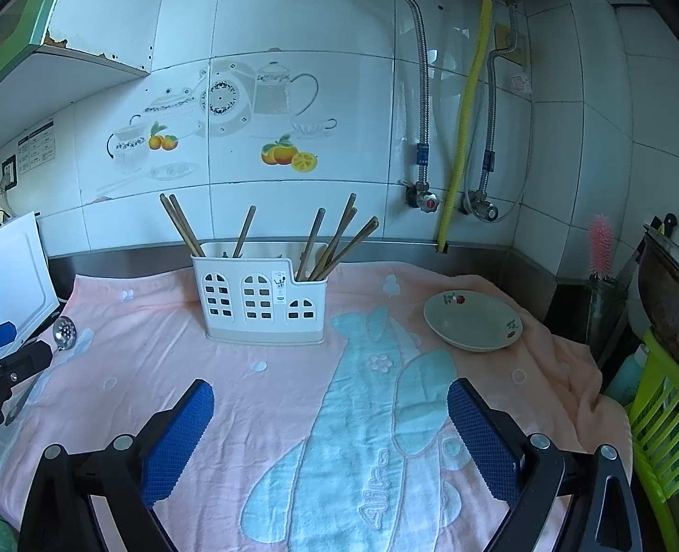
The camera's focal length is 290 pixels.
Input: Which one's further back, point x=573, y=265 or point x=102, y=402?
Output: Point x=573, y=265
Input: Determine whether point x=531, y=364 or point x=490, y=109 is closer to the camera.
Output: Point x=531, y=364
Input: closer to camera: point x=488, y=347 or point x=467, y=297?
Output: Point x=488, y=347
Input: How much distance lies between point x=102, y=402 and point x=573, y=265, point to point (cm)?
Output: 84.0 cm
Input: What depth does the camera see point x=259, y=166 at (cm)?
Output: 47.8 cm
